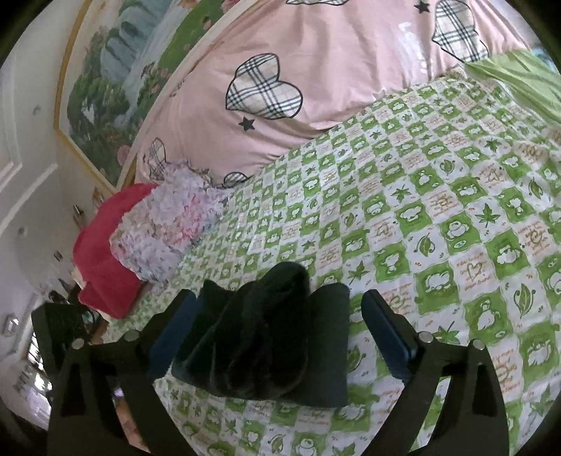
more remote of the surface at (292,214) and the red blanket	the red blanket
fluffy floral cloth pixel	(168,225)
the surface at (203,238) depth estimate	0.633 metres
